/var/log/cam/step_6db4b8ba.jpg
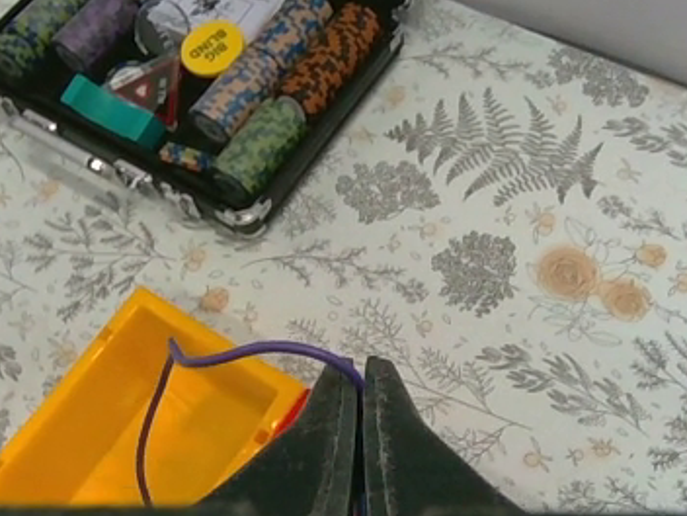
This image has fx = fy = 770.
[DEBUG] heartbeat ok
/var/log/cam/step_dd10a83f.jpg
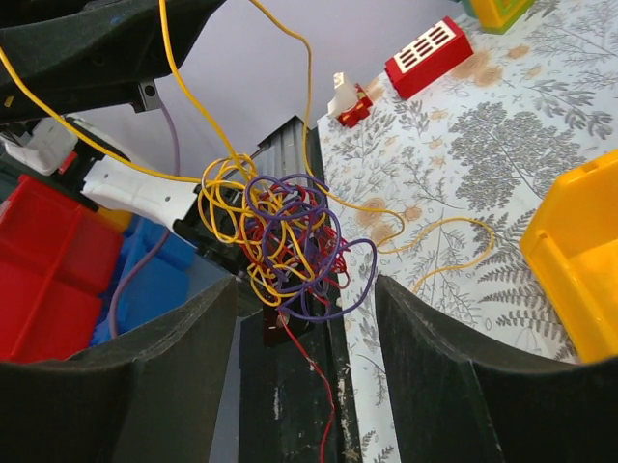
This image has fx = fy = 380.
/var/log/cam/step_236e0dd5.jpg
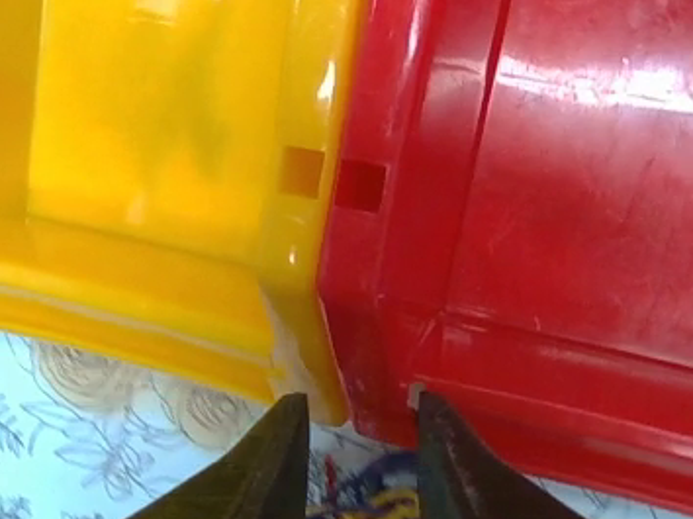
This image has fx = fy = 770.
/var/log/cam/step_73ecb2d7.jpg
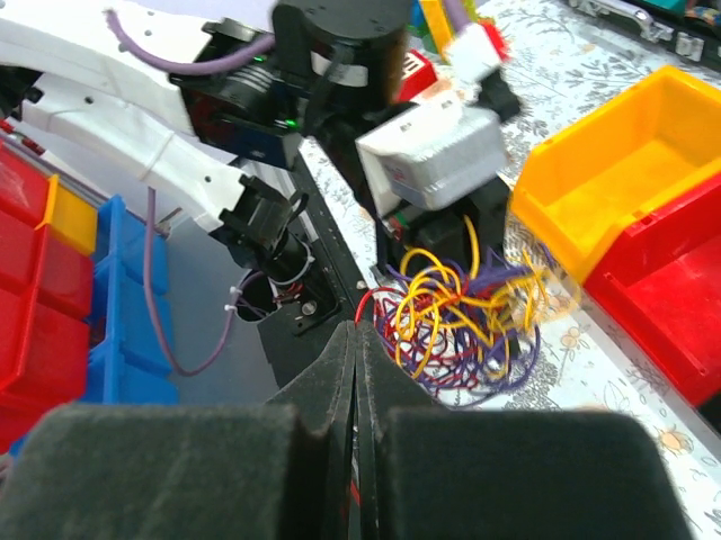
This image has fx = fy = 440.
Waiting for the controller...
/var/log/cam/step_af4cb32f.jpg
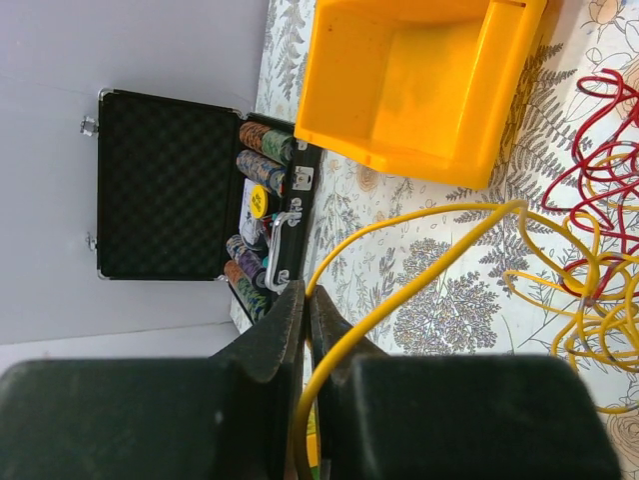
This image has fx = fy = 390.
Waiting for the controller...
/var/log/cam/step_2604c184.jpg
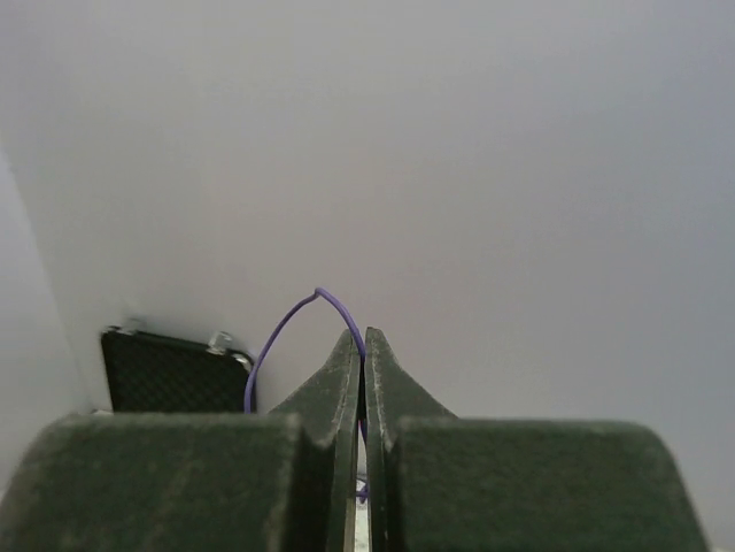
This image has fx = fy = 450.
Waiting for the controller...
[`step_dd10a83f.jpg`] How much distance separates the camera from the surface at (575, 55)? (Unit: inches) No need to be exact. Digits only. 14
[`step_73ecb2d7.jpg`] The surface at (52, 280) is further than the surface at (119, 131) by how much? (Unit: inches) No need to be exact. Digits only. 5
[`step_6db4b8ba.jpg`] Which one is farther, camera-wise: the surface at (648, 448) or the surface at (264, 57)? surface at (264, 57)
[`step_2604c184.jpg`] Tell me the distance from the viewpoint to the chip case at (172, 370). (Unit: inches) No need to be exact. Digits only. 31
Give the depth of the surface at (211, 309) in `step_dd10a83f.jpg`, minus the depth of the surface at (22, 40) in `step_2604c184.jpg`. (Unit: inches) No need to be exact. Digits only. -21
